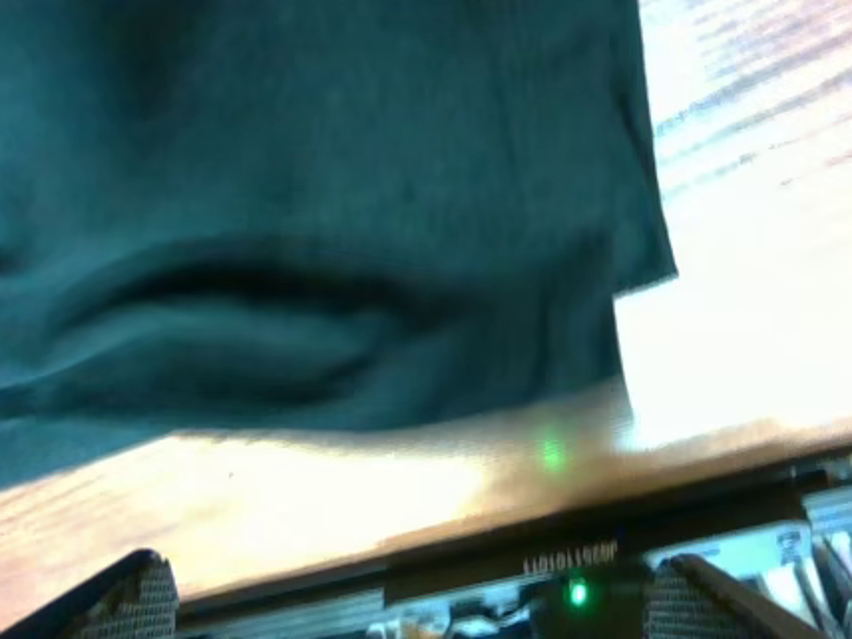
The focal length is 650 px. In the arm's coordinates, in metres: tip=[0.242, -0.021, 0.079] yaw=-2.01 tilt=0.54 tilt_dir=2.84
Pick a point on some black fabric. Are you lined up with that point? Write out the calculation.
Black fabric: at (168, 212)
Where the gripper would land: (383, 206)
Gap right in the picture ≈ -0.044 m
Gap up in the picture ≈ 0.006 m
Picture right, in the arm's axes = (cos(yaw), sin(yaw)) = (cos(-2.01), sin(-2.01)) = (-0.425, -0.905)
Picture up, in the arm's axes = (-sin(yaw), cos(yaw)) = (0.905, -0.425)
Move = gap right * picture right + gap up * picture up = -0.044 * (-0.425, -0.905) + 0.006 * (0.905, -0.425) = (0.024, 0.037) m
New position = tip + move = (0.242, -0.021) + (0.024, 0.037) = (0.266, 0.016) m
Length of the move = sqrt(0.024^2 + 0.037^2) = 0.044 m
Lined up (within 0.02 m)? 0.044 >= 0.02, so no
